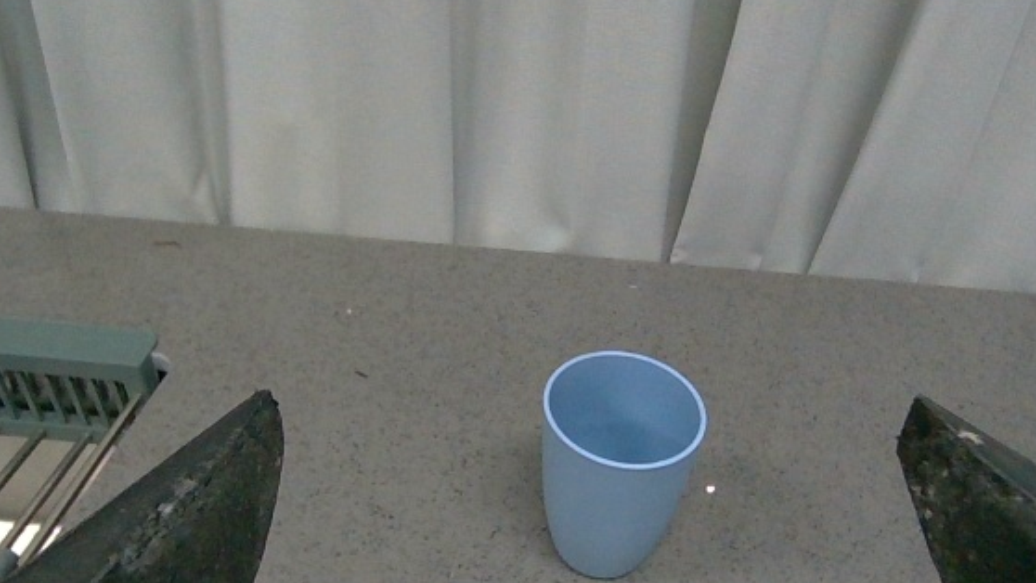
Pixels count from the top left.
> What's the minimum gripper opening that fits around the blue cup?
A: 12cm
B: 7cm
B
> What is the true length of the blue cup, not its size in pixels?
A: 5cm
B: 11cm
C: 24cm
B
